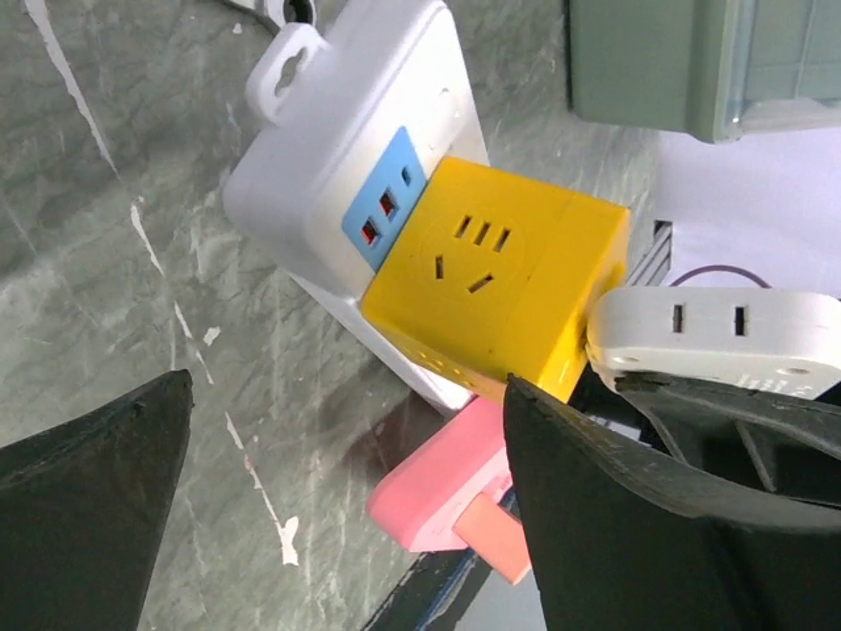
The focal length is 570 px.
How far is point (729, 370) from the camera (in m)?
0.14
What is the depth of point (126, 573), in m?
0.11
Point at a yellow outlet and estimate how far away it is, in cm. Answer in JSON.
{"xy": [507, 253], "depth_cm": 15.5}
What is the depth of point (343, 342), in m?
0.30
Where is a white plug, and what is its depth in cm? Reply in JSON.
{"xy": [748, 338], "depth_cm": 12.8}
